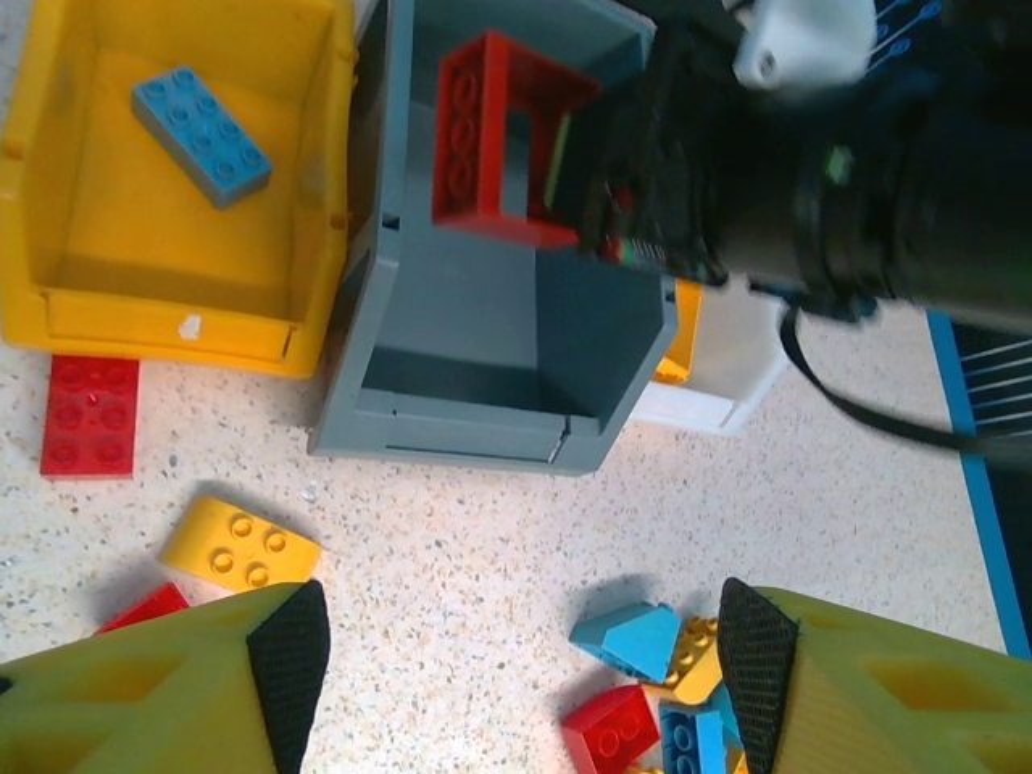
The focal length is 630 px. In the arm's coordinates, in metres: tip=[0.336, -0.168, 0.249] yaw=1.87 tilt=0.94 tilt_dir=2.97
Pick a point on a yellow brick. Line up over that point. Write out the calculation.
Yellow brick: pixel (242, 545)
Where the gripper would land: (254, 600)
Gap right in the image ≈ -0.012 m
Gap up in the image ≈ 0.023 m
Image right, in the arm's axes = (cos(yaw), sin(yaw)) = (cos(1.87), sin(1.87)) = (-0.295, 0.956)
Image up, in the arm's axes = (-sin(yaw), cos(yaw)) = (-0.956, -0.295)
Move = gap right × image right + gap up × image up = -0.012 × (-0.295, 0.956) + 0.023 × (-0.956, -0.295) = (-0.018, -0.018) m
Goal = tip + move = (0.336, -0.168) + (-0.018, -0.018) = (0.318, -0.186) m
Length of the move = √((-0.018)² + (-0.018)²) = 0.025 m
Lined up before the move (within 0.02 m)? 0.025 ≥ 0.02, so no
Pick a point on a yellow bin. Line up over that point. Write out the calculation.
Yellow bin: pixel (178, 307)
Where the gripper would land: (254, 600)
Gap right in the image ≈ -0.054 m
Gap up in the image ≈ 0.116 m
Image right, in the arm's axes = (cos(yaw), sin(yaw)) = (cos(1.87), sin(1.87)) = (-0.295, 0.956)
Image up, in the arm's axes = (-sin(yaw), cos(yaw)) = (-0.956, -0.295)
Move = gap right × image right + gap up × image up = -0.054 × (-0.295, 0.956) + 0.116 × (-0.956, -0.295) = (-0.095, -0.086) m
Goal = tip + move = (0.336, -0.168) + (-0.095, -0.086) = (0.241, -0.254) m
Length of the move = √((-0.095)² + (-0.086)²) = 0.128 m
Lined up before the move (within 0.02 m)? 0.128 ≥ 0.02, so no
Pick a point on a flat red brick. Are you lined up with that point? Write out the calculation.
Flat red brick: pixel (89, 416)
Where the gripper would land: (254, 600)
Gap right in the image ≈ -0.078 m
Gap up in the image ≈ 0.071 m
Image right, in the arm's axes = (cos(yaw), sin(yaw)) = (cos(1.87), sin(1.87)) = (-0.295, 0.956)
Image up, in the arm's axes = (-sin(yaw), cos(yaw)) = (-0.956, -0.295)
Move = gap right × image right + gap up × image up = -0.078 × (-0.295, 0.956) + 0.071 × (-0.956, -0.295) = (-0.045, -0.096) m
Goal = tip + move = (0.336, -0.168) + (-0.045, -0.096) = (0.291, -0.264) m
Length of the move = √((-0.045)² + (-0.096)²) = 0.106 m
Lined up (within 0.02 m)? 0.106 ≥ 0.02, so no
